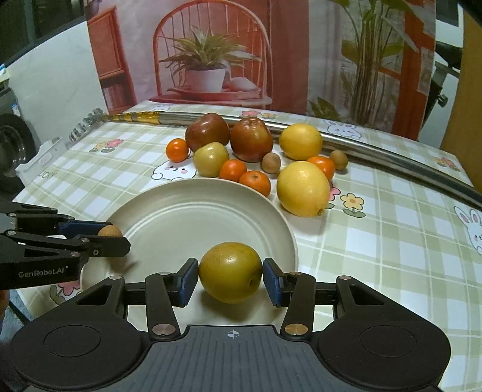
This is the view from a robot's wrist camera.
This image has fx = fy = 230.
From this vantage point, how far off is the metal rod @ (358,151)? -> 291 mm
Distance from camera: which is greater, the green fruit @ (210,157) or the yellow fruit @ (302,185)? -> The green fruit
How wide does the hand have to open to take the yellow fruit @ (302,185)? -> 55 mm
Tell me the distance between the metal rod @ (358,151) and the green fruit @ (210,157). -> 220 mm
